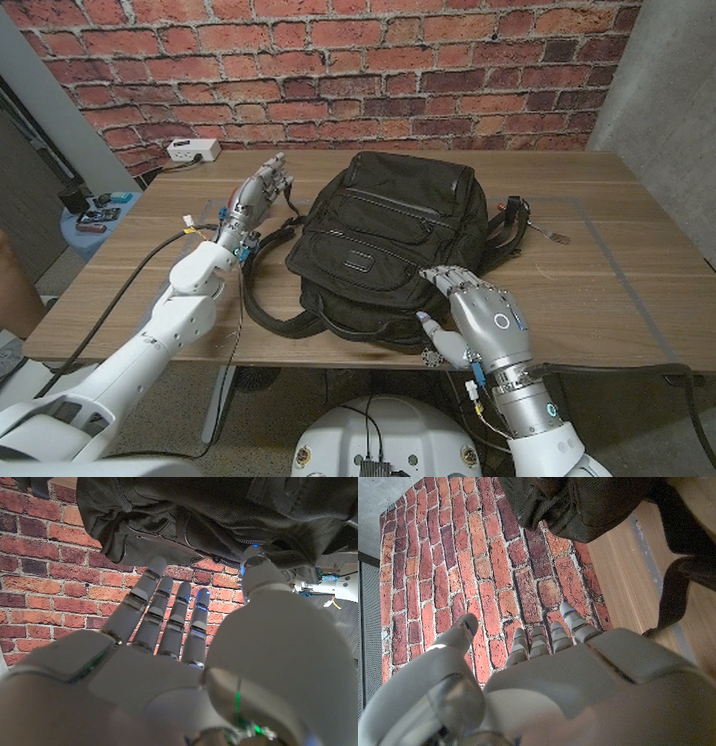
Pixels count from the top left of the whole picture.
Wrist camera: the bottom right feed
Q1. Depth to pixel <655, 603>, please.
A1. I'd say 26.4 cm.

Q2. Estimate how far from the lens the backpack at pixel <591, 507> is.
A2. 13.9 cm or so.

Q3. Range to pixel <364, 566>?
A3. Estimated at 118.6 cm.

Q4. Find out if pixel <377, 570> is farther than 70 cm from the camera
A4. yes

